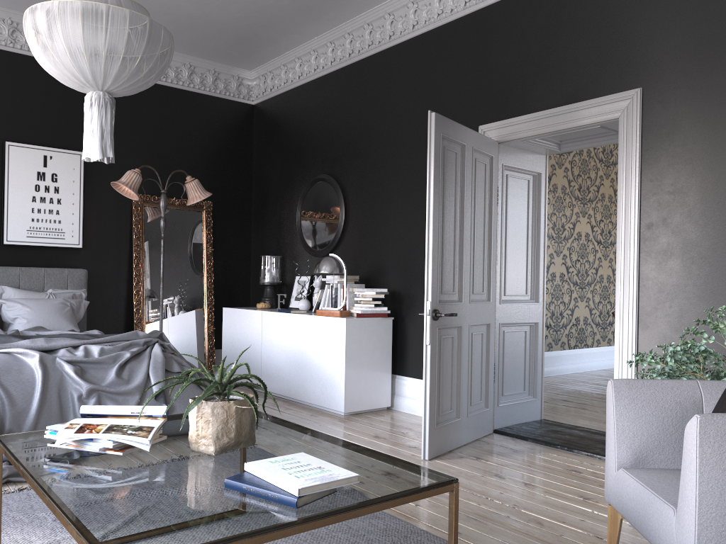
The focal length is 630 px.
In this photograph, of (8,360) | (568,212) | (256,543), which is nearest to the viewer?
(256,543)

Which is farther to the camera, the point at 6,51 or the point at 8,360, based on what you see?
the point at 6,51

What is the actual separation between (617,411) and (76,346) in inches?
150

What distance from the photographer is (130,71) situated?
134 inches

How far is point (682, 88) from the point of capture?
398 cm

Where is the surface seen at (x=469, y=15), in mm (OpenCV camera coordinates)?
(911, -2296, 5369)

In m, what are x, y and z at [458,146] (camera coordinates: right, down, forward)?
(0.69, -1.01, 4.58)

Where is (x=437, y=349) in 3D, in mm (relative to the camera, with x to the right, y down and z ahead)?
(521, 453, 4380)

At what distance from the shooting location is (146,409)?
2391mm

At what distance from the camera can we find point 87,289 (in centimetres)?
699

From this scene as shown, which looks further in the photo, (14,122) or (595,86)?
(14,122)

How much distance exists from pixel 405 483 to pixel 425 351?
232 centimetres

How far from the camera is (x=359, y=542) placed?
113 inches

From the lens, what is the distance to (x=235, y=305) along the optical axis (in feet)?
26.7

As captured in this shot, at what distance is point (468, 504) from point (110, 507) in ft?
7.24

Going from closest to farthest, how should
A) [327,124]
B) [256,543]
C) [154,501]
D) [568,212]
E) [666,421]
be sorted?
[256,543]
[154,501]
[666,421]
[327,124]
[568,212]

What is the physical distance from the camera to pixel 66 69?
3.34m

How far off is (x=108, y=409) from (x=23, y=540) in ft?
3.23

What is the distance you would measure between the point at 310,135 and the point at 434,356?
12.6 feet

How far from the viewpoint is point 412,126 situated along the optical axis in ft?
19.4

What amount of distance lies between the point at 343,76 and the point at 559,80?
9.07 ft

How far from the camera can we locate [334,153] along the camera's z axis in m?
6.85
